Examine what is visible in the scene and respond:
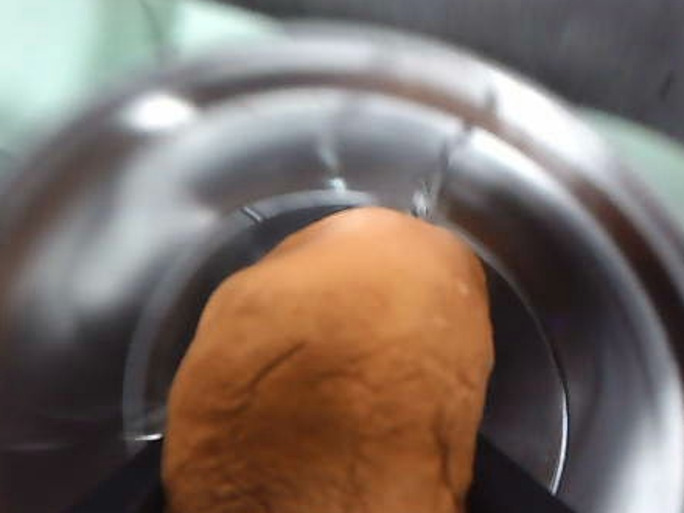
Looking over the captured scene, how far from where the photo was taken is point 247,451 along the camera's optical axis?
0.295 ft

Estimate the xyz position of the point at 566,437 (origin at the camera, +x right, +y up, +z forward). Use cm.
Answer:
(5.6, -4.6, 17.8)

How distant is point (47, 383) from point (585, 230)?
0.420ft

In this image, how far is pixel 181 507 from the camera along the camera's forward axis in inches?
3.57

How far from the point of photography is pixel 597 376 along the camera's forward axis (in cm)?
17.3

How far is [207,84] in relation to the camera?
14.9cm

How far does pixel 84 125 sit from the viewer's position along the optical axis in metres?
0.146

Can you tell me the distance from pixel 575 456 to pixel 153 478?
12.0 centimetres

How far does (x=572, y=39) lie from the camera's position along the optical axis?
0.247 meters

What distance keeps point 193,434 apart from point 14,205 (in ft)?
0.263

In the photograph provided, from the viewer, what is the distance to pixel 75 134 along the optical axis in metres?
0.146

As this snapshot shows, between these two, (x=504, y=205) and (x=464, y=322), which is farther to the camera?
(x=504, y=205)

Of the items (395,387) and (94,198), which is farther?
(94,198)

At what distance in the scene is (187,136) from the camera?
0.153 meters

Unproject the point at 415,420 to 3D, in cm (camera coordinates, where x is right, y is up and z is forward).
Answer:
(1.0, -2.1, 9.2)

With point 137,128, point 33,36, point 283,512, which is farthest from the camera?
point 33,36

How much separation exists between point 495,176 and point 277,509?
93 millimetres
